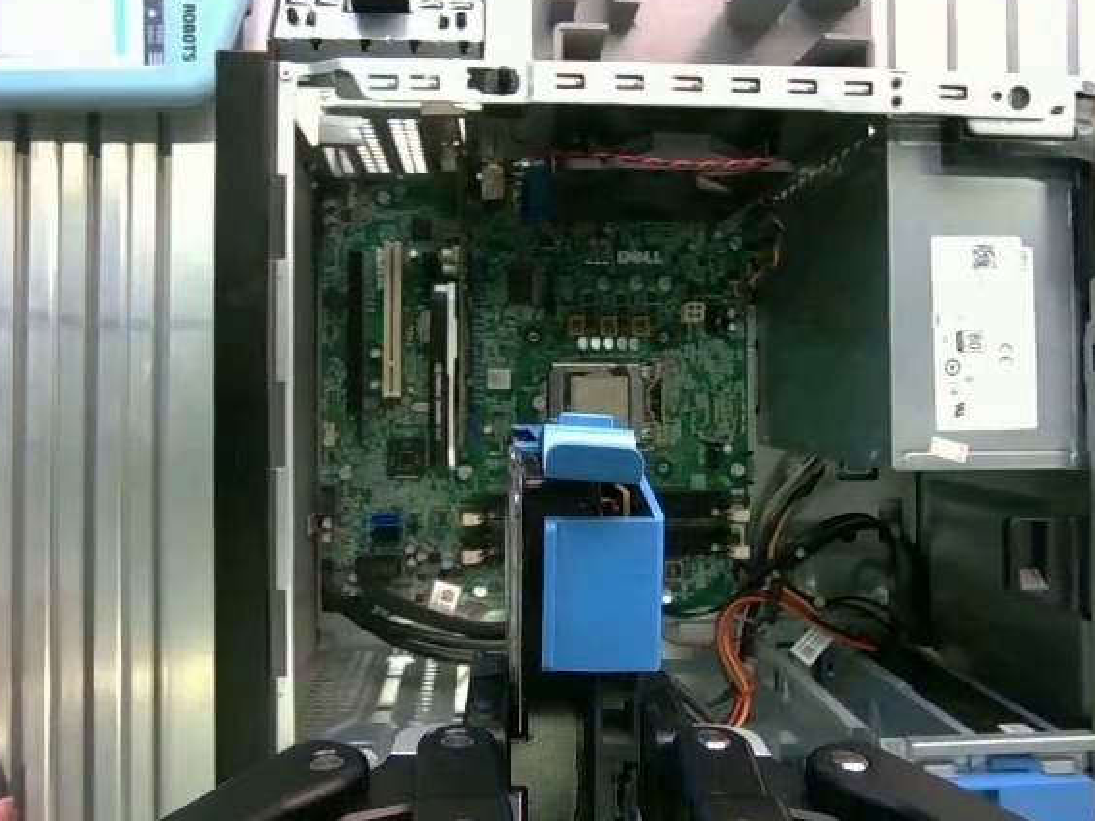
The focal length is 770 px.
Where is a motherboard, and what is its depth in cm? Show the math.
Pixel: (515, 295)
Edges: (320, 389), (747, 389)
Span in pixels = 747 - 320 = 427 px
Physical span ≈ 24.2 cm
Depth = focal length · physical span / span in pixels = 770 · 24.2 / 427 = 43.6 cm
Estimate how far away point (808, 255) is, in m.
0.379
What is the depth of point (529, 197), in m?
0.418
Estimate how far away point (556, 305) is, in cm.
43.1
